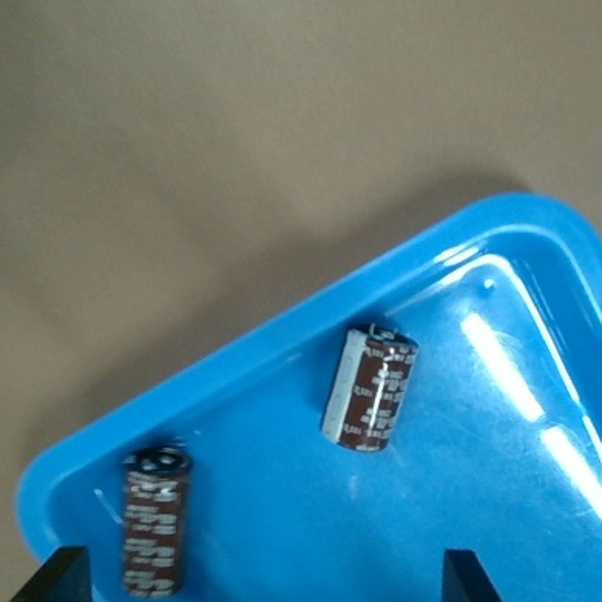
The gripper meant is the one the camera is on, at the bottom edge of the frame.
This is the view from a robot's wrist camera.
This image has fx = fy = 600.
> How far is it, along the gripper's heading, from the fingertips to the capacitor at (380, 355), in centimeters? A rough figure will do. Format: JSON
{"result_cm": 7}
